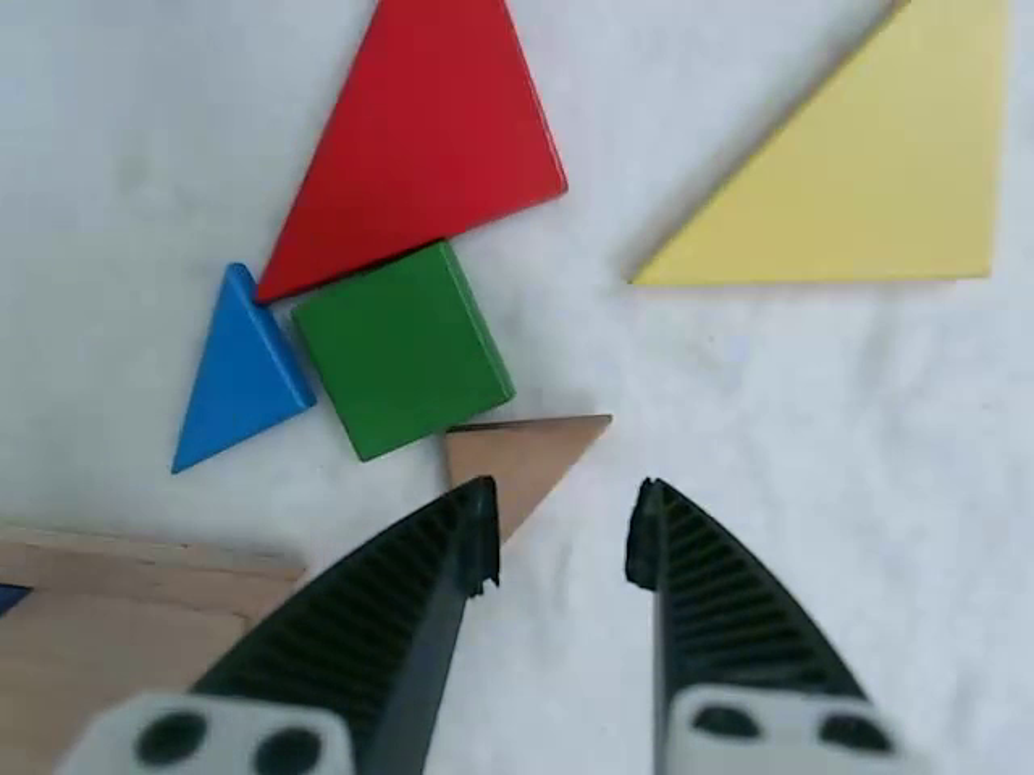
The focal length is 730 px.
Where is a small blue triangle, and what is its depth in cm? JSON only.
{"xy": [239, 368], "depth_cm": 15.5}
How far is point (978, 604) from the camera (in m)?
0.163
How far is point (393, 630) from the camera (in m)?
0.091
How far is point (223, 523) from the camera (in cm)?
17.3
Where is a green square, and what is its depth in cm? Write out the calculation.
Location: (406, 346)
Opposite edges: (366, 272), (437, 432)
Span in the image = sqrt((437 - 366)**2 + (432 - 272)**2) = 175 px
Physical span ~ 3.7 cm
Distance = focal length * physical span / span in the image = 730 * 3.7 / 175 = 15.4 cm
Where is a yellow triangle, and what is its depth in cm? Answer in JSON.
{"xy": [873, 180], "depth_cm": 14.0}
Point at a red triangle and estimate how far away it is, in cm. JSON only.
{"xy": [422, 136], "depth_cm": 14.6}
